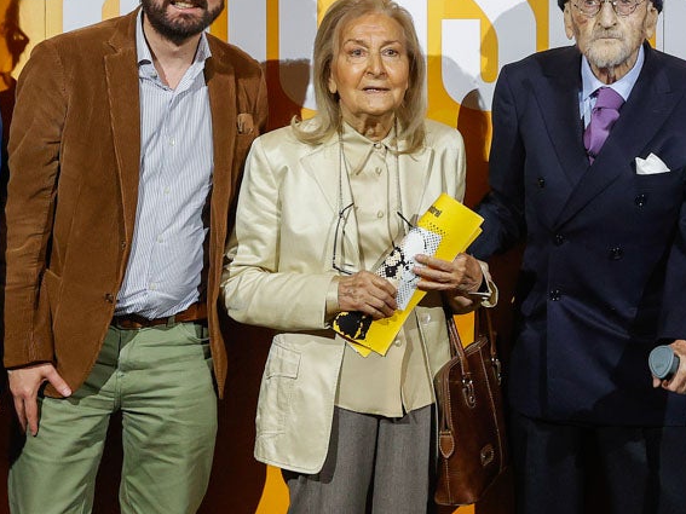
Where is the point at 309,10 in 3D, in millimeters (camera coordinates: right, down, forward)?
(-93, -705, 4294)

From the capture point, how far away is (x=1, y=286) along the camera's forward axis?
12.7ft

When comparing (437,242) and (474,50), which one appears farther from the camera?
(474,50)

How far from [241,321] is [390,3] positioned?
0.88 m

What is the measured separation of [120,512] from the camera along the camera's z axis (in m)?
4.23

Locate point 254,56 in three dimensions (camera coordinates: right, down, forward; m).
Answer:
(-0.25, -0.57, 4.31)

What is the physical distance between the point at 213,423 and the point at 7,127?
1060 millimetres

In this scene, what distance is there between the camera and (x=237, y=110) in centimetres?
393

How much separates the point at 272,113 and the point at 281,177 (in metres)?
0.61

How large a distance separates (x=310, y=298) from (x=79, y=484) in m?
0.79

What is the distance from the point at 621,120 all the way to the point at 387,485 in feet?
3.53

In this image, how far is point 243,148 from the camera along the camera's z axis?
3.90 m

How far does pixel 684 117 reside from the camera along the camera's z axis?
12.0ft

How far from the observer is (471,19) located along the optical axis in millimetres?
4247

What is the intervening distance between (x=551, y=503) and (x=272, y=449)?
72cm

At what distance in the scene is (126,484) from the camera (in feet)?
12.8

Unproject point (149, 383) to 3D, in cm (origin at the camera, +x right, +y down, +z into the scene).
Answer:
(-48, 32, 379)

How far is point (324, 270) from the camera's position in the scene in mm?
3692

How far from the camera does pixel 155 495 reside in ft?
12.6
